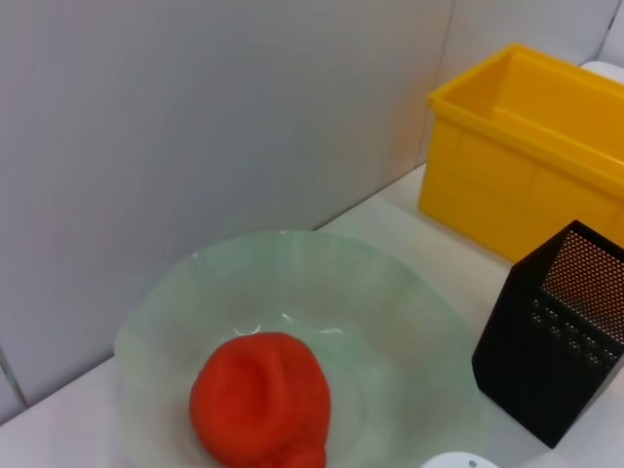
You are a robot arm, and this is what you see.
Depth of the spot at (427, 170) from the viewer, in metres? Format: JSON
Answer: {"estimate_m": 0.505}
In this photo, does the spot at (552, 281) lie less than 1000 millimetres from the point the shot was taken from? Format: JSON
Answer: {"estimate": true}
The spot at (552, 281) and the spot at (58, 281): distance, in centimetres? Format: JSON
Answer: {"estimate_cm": 31.7}
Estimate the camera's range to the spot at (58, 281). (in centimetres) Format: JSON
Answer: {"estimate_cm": 34.0}
